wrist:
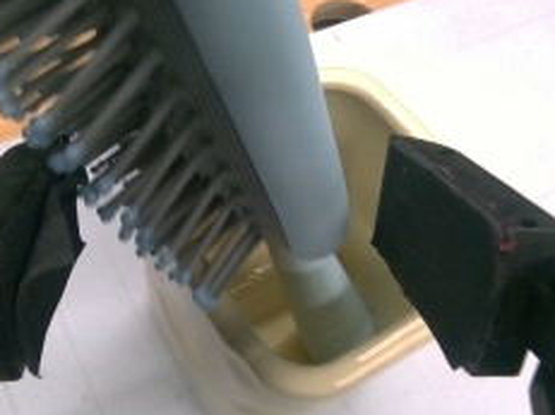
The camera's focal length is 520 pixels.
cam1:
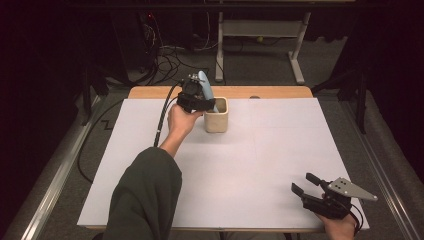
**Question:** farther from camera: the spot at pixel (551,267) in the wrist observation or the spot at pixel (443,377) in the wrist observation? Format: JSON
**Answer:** {"answer": "spot at pixel (443,377) in the wrist observation"}

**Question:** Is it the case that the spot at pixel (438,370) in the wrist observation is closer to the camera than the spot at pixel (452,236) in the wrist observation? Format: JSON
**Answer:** {"answer": false}

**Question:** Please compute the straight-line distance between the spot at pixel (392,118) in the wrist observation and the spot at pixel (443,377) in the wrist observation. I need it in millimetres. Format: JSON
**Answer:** {"answer_mm": 133}

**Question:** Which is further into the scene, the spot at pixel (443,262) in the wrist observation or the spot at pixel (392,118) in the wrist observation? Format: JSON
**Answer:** {"answer": "spot at pixel (392,118) in the wrist observation"}

